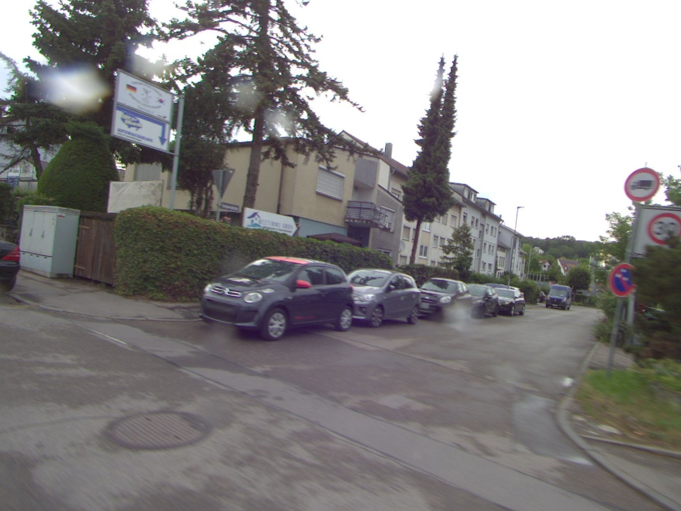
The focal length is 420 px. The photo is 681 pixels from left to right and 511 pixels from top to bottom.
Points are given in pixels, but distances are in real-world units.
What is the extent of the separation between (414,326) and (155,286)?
21.8 feet

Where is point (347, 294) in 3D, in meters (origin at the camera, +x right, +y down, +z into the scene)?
(0.17, 0.84, 9.42)

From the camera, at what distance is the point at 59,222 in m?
10.9

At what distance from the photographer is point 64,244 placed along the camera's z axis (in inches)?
433

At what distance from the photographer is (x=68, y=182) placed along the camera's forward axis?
1268cm

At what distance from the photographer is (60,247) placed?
431 inches

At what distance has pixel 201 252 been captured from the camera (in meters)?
9.82

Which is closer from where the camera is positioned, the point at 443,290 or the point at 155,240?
the point at 155,240

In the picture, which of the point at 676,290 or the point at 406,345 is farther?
the point at 406,345

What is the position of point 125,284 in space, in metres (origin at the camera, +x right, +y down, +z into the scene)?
(-4.76, 0.63, 9.68)

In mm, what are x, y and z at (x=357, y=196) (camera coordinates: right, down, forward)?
(1105, -3489, 25770)

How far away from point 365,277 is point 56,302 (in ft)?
25.0

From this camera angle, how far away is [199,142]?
1129cm

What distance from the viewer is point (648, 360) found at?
244 inches

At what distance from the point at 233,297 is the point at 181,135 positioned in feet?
20.4

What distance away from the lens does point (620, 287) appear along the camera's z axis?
724cm

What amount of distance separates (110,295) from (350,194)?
50.4 ft

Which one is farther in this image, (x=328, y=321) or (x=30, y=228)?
(x=30, y=228)

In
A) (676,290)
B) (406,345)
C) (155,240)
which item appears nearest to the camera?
(676,290)

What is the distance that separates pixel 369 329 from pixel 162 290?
15.6ft

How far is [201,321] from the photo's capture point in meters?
8.21

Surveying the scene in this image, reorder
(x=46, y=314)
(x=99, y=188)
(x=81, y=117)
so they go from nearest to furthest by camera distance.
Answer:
(x=46, y=314)
(x=99, y=188)
(x=81, y=117)

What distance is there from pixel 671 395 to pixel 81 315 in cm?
904
